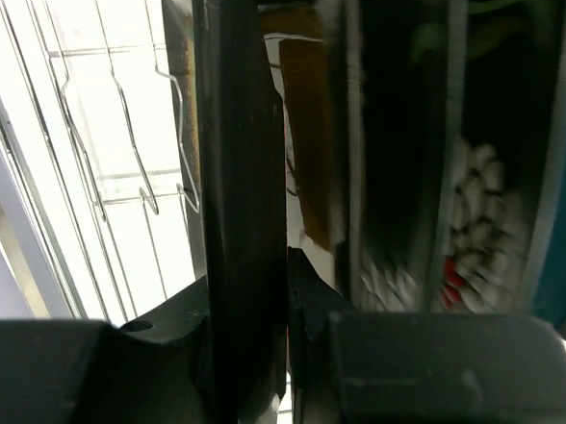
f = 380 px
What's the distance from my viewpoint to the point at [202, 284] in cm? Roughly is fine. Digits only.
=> 10
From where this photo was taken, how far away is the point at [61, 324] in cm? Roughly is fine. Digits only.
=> 3
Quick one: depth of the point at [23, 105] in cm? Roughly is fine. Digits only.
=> 27
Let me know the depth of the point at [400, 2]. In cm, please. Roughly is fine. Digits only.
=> 11
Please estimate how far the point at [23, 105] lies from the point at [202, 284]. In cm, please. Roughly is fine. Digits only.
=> 25
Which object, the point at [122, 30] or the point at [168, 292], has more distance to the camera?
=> point at [168, 292]
